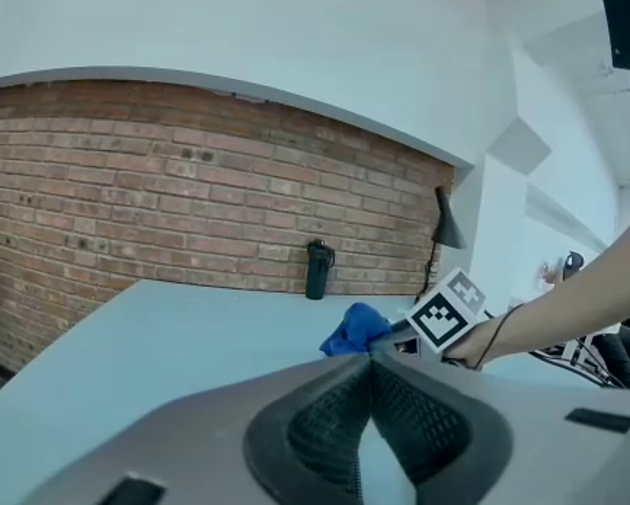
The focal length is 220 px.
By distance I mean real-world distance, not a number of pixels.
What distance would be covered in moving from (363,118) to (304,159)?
9.91 inches

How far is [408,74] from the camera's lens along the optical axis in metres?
0.637

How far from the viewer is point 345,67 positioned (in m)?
0.599

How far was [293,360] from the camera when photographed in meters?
0.451

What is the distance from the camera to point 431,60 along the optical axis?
2.091 feet

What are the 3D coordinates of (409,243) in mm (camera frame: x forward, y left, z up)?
(925, -423, 38)

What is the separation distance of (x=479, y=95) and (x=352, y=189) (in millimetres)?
805

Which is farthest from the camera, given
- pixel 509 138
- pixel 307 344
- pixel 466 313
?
pixel 509 138

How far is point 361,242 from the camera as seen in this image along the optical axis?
0.869 metres

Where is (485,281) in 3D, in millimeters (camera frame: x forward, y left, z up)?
(833, -791, -151)

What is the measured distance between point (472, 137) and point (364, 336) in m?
0.982

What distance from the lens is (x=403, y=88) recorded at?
0.646 metres

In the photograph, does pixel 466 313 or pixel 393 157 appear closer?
pixel 466 313

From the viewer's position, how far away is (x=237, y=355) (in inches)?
17.44

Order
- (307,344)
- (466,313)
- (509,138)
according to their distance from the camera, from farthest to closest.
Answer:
(509,138)
(307,344)
(466,313)

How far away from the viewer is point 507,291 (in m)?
0.865

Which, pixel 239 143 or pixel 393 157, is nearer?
pixel 239 143

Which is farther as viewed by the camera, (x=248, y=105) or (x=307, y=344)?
(x=248, y=105)

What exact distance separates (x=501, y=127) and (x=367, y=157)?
0.631 metres

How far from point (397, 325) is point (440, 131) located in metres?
0.791

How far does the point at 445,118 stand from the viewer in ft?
2.294

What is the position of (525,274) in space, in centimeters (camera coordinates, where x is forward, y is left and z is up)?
(118.6, -157.9, -19.4)

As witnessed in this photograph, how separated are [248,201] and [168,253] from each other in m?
0.333
